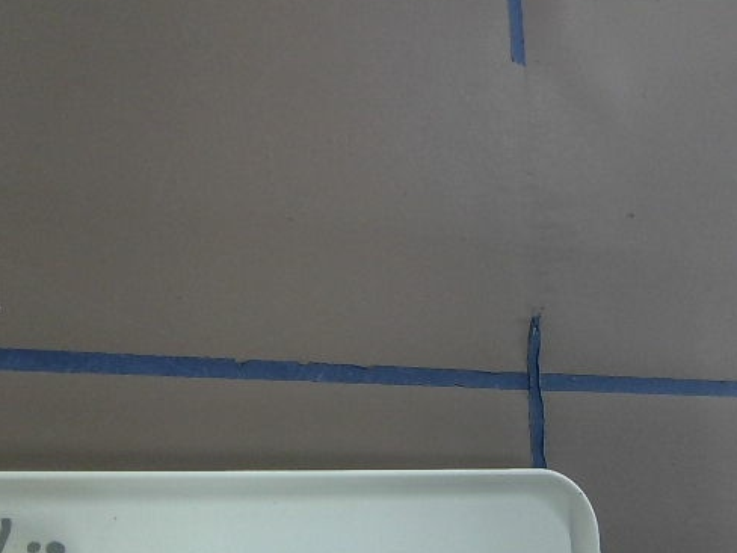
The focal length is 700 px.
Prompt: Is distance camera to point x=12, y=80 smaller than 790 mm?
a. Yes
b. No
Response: a.

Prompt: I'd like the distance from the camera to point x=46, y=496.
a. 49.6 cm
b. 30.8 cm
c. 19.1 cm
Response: b.

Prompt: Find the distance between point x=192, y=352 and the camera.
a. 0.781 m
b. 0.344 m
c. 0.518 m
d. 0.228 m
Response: b.

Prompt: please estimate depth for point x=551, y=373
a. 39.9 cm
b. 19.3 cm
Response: a.

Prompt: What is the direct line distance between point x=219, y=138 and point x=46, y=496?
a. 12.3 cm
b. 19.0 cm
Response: b.

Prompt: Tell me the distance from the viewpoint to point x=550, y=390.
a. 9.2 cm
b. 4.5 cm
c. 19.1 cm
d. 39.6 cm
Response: d.

